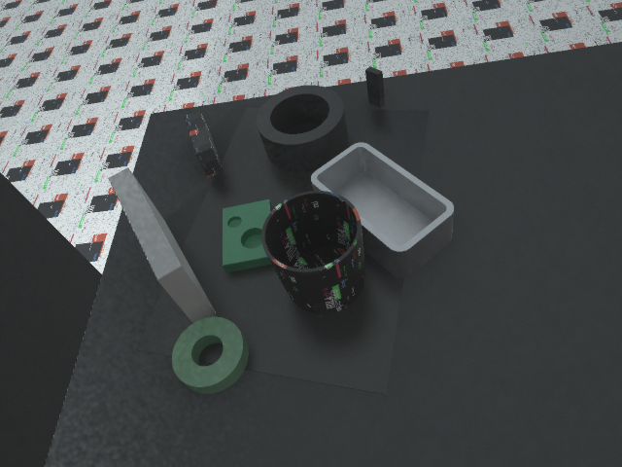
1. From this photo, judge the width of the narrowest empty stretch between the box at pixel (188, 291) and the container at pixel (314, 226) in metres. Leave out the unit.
0.07
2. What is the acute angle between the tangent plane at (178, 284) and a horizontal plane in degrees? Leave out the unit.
90
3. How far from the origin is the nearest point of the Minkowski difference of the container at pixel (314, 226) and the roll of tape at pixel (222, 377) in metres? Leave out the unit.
0.06
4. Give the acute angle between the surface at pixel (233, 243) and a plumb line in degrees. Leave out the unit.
90
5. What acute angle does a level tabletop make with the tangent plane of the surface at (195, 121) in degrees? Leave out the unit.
0
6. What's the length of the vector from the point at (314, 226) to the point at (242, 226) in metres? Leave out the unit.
0.10
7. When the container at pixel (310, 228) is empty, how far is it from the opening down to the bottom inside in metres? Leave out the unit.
0.09
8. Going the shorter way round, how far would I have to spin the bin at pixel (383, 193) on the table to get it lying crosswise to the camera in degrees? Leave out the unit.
52
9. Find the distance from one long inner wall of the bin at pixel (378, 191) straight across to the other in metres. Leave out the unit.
0.07
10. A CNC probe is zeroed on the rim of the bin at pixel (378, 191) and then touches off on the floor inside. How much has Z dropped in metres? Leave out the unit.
0.04
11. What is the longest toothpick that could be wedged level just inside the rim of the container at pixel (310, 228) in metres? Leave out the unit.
0.09
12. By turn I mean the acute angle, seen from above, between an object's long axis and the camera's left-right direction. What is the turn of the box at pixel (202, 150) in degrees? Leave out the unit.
71
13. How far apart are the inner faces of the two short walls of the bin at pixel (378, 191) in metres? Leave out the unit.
0.13
